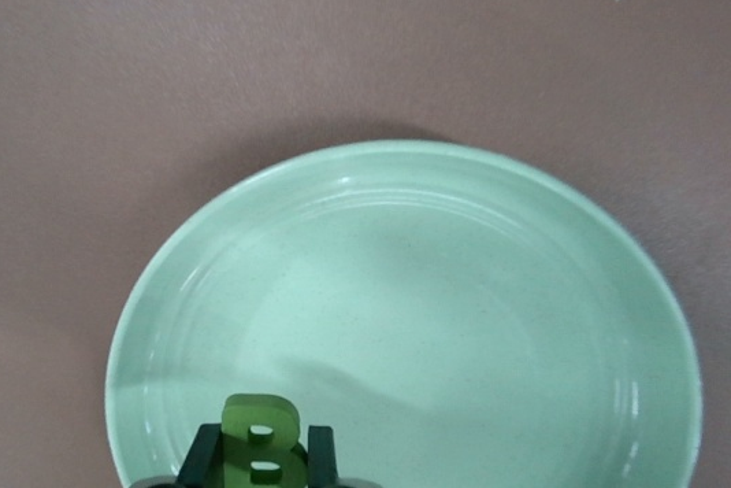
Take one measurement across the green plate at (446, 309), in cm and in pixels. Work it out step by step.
Physical size ≈ 18.3 cm
Opposite edges: (140, 279), (700, 410)
Size in the image = √((700 - 140)² + (410 - 279)²) = 575 px
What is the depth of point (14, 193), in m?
0.20
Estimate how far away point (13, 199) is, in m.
0.20
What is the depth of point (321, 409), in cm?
20.7
